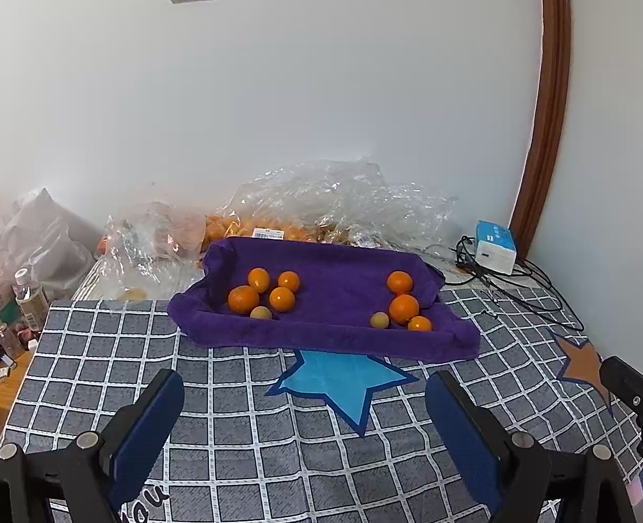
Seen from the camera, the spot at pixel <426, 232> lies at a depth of 633 mm.
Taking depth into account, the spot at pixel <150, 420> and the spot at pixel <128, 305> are 374 mm apart.
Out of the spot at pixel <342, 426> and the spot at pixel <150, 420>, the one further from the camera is the spot at pixel <342, 426>.
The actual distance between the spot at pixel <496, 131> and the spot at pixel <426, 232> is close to 317 mm.
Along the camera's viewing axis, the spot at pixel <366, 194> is 616 mm out.
